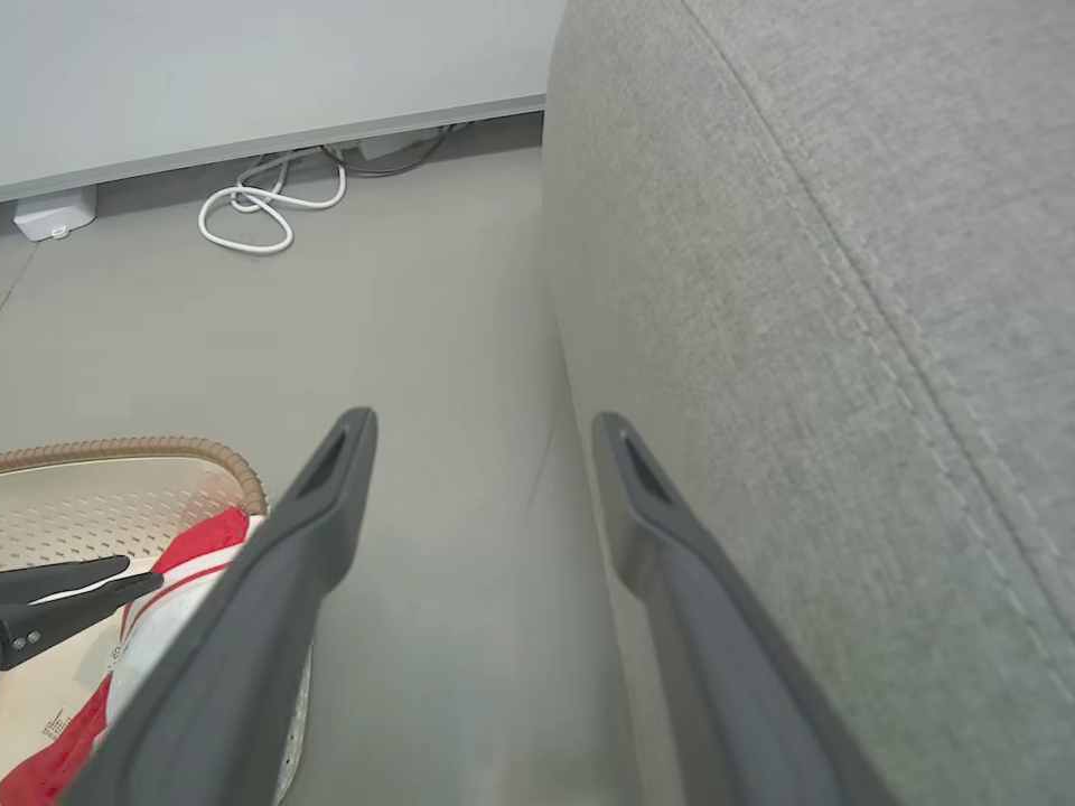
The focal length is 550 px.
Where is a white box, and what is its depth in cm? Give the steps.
Position in the image: (55, 212)
Edge pixels: (15, 224), (95, 207)
Size in the image = √((95 - 15)² + (224 - 207)²) = 82 px
Physical size ≈ 10.1 cm
Depth = focal length · physical size / size in the image = 550 · 10.1 / 82 = 67.7 cm
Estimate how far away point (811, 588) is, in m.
0.116
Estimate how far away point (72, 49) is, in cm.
53.4
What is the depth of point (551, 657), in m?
0.386
